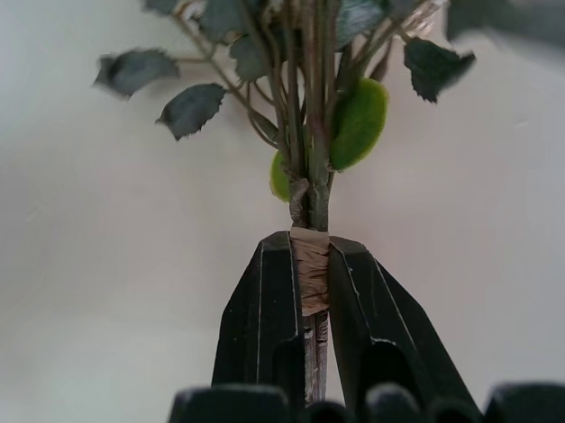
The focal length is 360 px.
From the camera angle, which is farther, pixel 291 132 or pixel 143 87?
pixel 143 87

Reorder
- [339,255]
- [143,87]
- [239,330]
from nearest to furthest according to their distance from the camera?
[239,330] < [339,255] < [143,87]

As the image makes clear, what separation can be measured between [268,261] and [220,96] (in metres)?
0.063

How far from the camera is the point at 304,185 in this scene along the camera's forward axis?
9.7 cm

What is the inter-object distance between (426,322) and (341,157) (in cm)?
5.0

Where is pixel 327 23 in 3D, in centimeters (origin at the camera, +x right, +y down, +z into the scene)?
(1.1, -4.7, 8.9)

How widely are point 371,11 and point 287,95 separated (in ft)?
0.098

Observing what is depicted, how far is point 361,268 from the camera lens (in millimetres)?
77

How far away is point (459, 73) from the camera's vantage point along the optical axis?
0.337ft

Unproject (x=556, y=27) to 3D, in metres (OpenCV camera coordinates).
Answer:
(0.069, -0.046, 0.089)

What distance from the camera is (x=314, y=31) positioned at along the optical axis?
3.52 inches

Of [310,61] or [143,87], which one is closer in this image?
[310,61]

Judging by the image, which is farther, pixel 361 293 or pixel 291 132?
pixel 291 132

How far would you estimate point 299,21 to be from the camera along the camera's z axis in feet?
0.294

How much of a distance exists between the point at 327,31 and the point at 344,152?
3.1cm

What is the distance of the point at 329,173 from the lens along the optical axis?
0.100 metres

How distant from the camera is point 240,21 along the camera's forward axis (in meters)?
0.095

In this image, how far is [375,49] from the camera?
99 millimetres

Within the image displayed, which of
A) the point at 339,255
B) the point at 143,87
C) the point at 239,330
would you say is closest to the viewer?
the point at 239,330

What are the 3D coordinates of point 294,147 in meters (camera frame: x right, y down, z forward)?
(0.003, -0.018, 0.098)

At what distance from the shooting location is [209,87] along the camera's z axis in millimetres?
114

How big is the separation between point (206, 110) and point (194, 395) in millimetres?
91

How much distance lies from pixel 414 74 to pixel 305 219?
5.8cm
